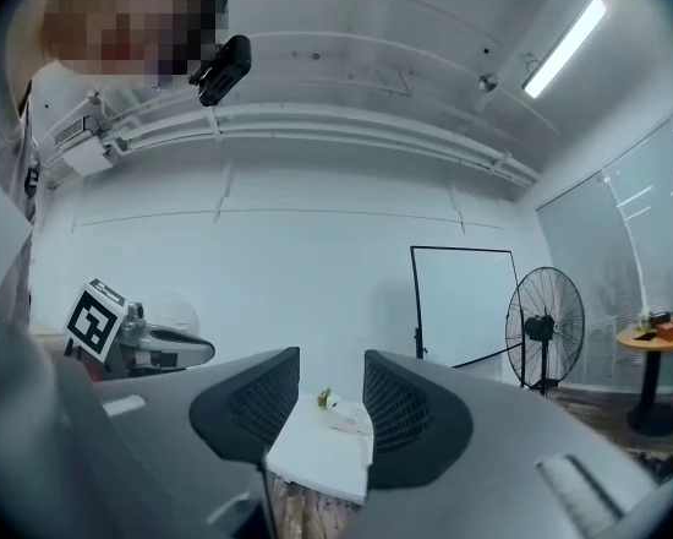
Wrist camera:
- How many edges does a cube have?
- Twelve edges
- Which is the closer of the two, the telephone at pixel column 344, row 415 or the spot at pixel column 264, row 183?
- The telephone at pixel column 344, row 415
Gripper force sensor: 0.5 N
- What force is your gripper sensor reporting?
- My gripper force sensor reads 0.5 N.
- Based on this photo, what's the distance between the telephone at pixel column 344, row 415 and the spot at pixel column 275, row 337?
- Around 0.78 metres
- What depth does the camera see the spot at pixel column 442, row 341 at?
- Around 1.12 metres
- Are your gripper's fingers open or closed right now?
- My gripper's fingers are open.
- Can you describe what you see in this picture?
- Between my two dark gripper fingers there is a white surface with a pale object and a small yellowish-green item on it, in a white-walled room with a whiteboard, a large black fan, a round table and another gripper-like device with a black-and-white marker.
